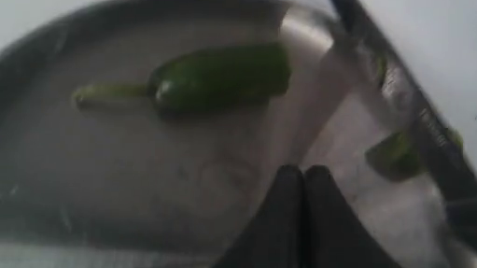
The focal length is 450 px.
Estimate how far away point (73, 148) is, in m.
0.192
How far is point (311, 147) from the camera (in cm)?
23.5
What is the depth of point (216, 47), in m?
0.224
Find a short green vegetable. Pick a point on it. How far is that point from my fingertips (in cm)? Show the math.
Where the fingertips would meet: at (306, 214), depth ≈ 12.0 cm
Short green vegetable: at (212, 79), depth ≈ 20.7 cm
Ahead = object depth - fingertip depth = 20.7 - 12.0 = 8.7 cm
Right of the fingertips ≈ -4.2 cm
Down from the fingertips ≈ -3.8 cm
Total distance = sqrt(ahead^2 + right^2 + down^2) = sqrt(8.7^2 + (-4.2)^2 + (-3.8)^2) = 10.4 cm
